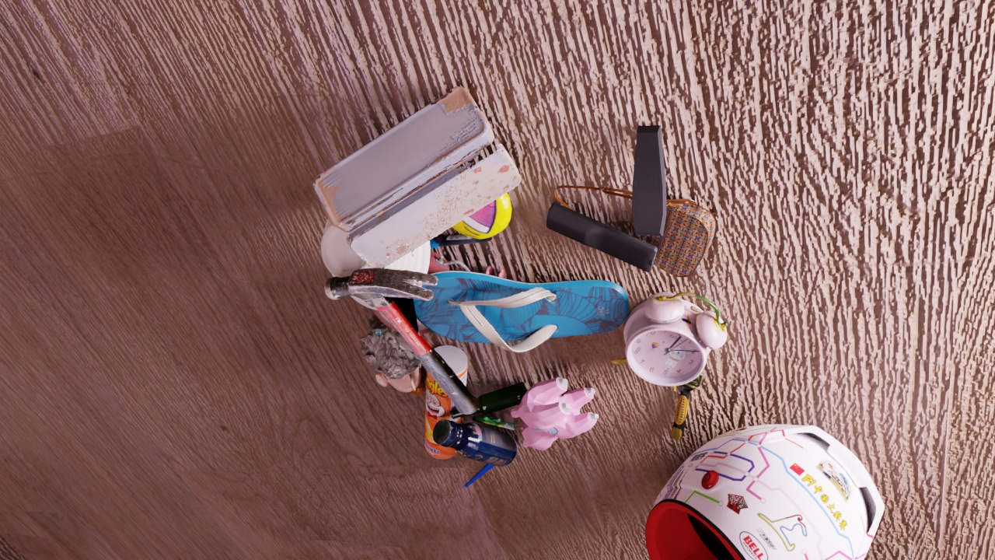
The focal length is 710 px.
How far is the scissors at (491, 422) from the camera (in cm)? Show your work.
Opposite edges: (473, 417), (515, 426)
Physical size across the line of sight ≈ 6.7 cm
Apparent size = sqrt((515 - 473)^2 + (426 - 417)^2) = 43 px
Depth = focal length * physical size / apparent size = 710 * 6.7 / 43 = 110.6 cm
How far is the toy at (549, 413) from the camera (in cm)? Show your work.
Opposite edges: (522, 425), (595, 392)
Physical size across the line of sight ≈ 12.1 cm
Apparent size = sqrt((595 - 522)^2 + (425 - 392)^2) = 80 px
Depth = focal length * physical size / apparent size = 710 * 12.1 / 80 = 107.4 cm
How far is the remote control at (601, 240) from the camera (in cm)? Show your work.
Opposite edges: (547, 213), (654, 260)
Physical size across the line of sight ≈ 14.3 cm
Apparent size = sqrt((654 - 547)^2 + (260 - 213)^2) = 117 px
Depth = focal length * physical size / apparent size = 710 * 14.3 / 117 = 86.8 cm
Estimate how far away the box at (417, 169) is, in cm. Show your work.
Opposite edges: (322, 260), (504, 148)
Physical size across the line of sight ≈ 25.4 cm
Apparent size = sqrt((504 - 322)^2 + (260 - 148)^2) = 214 px
Depth = focal length * physical size / apparent size = 710 * 25.4 / 214 = 84.3 cm
